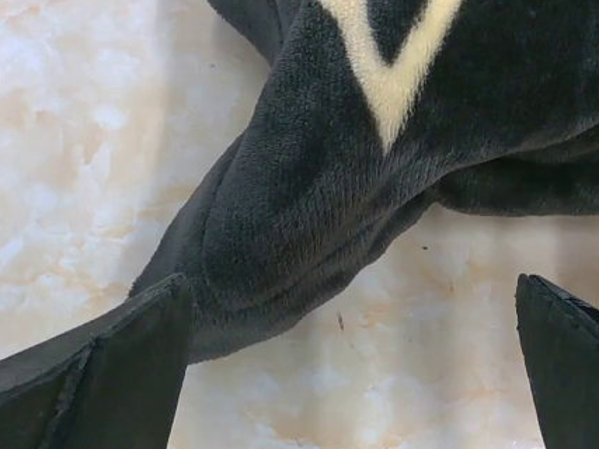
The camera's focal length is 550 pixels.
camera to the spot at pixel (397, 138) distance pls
Roughly 0.153 m.
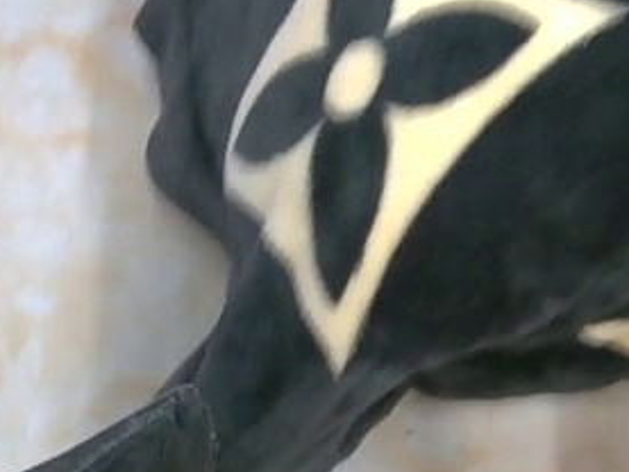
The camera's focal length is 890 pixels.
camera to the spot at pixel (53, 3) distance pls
Roughly 0.485 m.
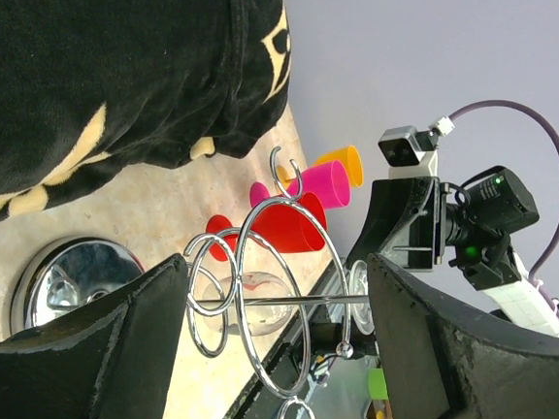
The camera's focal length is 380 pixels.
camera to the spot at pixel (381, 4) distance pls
Roughly 0.833 m.
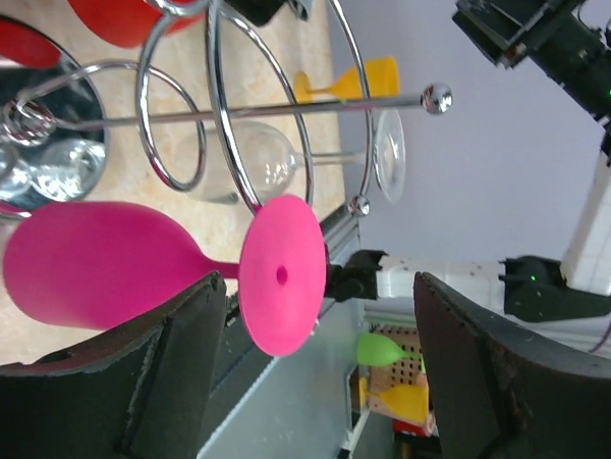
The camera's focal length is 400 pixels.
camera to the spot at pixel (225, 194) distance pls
Roughly 0.332 m.
